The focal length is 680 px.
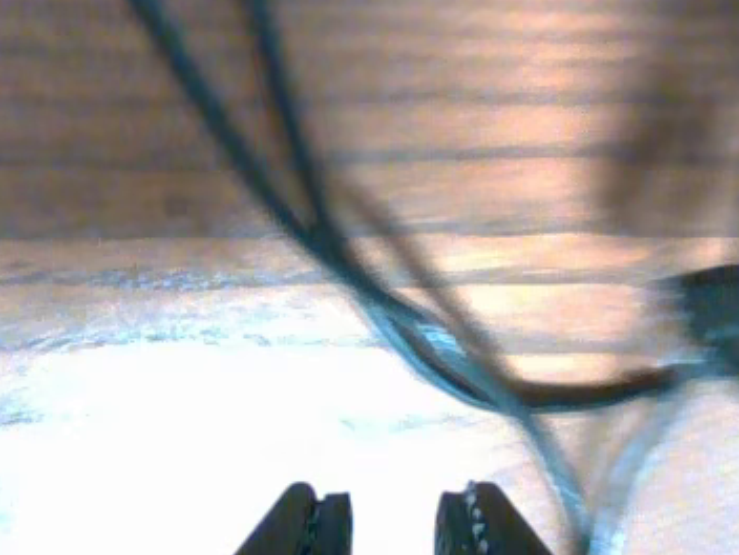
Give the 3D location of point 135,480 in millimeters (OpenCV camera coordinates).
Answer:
(-48, 42, 141)

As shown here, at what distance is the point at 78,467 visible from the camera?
0.138 metres

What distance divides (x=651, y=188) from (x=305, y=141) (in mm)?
89

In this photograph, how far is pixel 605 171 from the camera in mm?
164

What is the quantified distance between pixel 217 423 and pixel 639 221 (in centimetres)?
11.2

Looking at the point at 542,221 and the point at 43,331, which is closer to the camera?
the point at 43,331

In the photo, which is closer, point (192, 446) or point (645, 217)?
point (192, 446)

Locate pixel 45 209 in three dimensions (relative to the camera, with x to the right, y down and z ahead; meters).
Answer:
(-0.060, -0.013, 0.128)

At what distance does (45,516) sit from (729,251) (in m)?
0.176

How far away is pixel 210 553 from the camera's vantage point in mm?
149

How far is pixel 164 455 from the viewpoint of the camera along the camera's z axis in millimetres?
142

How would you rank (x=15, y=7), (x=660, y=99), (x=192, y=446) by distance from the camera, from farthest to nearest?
(x=660, y=99)
(x=192, y=446)
(x=15, y=7)

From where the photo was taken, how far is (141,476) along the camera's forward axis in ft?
0.465

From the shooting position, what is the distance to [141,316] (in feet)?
0.447

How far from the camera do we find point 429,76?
146 millimetres

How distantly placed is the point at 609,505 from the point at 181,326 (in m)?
0.123

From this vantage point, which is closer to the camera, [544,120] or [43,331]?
[43,331]

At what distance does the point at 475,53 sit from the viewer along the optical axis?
148 mm

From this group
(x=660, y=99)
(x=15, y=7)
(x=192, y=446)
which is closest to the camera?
(x=15, y=7)

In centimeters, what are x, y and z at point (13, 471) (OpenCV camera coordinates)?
(-6.9, 3.8, 13.4)

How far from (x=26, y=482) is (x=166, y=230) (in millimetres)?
57

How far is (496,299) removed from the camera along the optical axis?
0.526 ft
